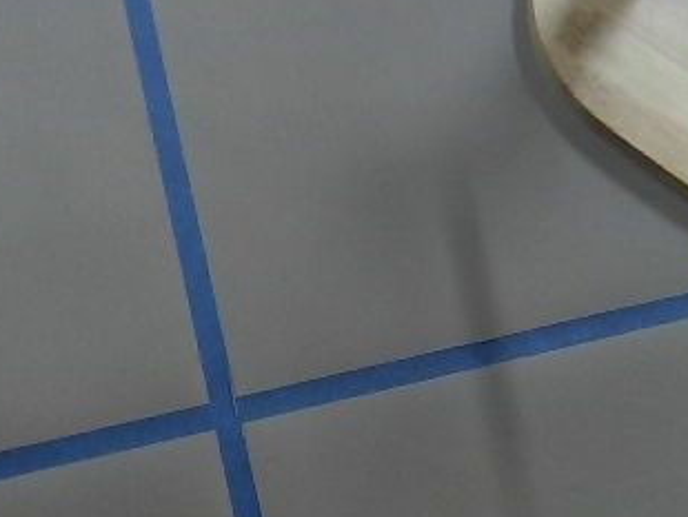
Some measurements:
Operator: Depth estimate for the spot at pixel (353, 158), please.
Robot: 398 mm
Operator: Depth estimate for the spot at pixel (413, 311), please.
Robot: 387 mm
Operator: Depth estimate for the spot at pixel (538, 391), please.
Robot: 381 mm
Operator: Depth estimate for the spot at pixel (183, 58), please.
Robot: 405 mm
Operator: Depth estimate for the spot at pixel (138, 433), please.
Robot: 377 mm
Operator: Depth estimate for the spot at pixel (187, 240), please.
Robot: 391 mm
